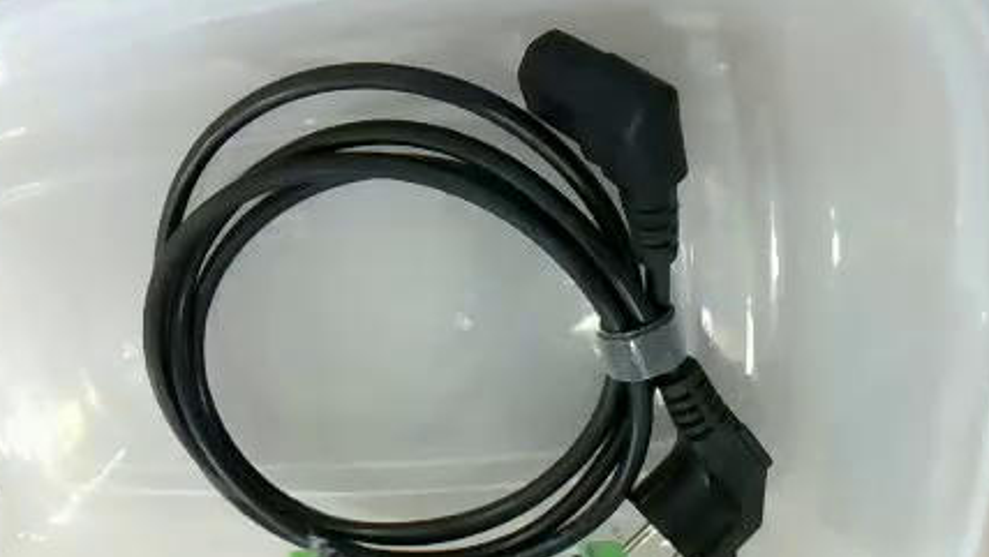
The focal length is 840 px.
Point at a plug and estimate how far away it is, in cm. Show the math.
Pixel: (699, 498)
Edges: (647, 520), (743, 424)
Size in pixels = √((743 − 647)² + (520 − 424)²) = 136 px
Actual size ≈ 3.8 cm
Depth = focal length × actual size ÷ size in pixels = 840 × 3.8 ÷ 136 = 23.5 cm
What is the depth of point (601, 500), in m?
0.23
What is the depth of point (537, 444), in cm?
25.6
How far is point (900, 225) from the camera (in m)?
0.13
